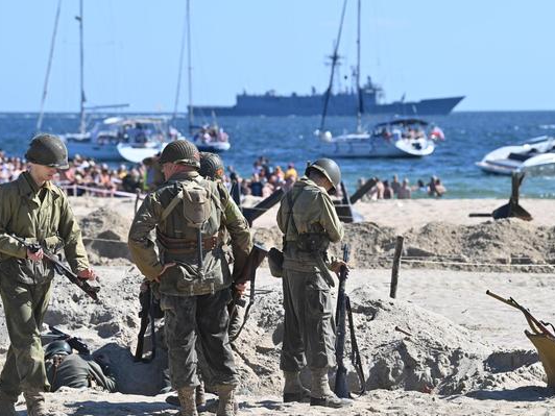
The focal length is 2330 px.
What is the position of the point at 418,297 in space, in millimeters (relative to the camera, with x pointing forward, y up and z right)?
(26685, -1028, 1620)

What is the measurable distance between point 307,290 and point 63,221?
6.88 ft

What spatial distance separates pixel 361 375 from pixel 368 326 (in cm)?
276

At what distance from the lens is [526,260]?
32.6 meters

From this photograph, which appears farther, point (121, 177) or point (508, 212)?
point (121, 177)

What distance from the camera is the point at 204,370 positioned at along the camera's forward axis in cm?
1413

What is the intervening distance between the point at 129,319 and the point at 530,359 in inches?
148

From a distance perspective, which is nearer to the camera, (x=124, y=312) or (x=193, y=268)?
(x=193, y=268)

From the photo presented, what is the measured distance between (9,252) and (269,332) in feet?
21.9

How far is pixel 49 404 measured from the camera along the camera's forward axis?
14626 mm

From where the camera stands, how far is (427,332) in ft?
61.8

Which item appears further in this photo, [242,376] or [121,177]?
[121,177]

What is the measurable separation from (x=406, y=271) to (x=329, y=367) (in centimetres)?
1583

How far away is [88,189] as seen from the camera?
5368cm

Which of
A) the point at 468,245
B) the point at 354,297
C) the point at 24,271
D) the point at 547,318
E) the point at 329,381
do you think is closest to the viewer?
the point at 24,271

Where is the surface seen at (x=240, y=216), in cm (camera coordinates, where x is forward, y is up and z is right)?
(1417, -5, -23)

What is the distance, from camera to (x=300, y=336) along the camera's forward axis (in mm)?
15571

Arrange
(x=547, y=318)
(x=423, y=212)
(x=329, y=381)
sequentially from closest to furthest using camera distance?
(x=329, y=381) < (x=547, y=318) < (x=423, y=212)

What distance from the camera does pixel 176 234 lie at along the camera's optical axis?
44.5 feet

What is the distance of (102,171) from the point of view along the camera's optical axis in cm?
6118

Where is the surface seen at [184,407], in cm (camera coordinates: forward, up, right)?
(1379, -118, -55)

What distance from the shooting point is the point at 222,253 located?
1390 centimetres

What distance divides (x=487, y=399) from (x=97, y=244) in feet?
57.8
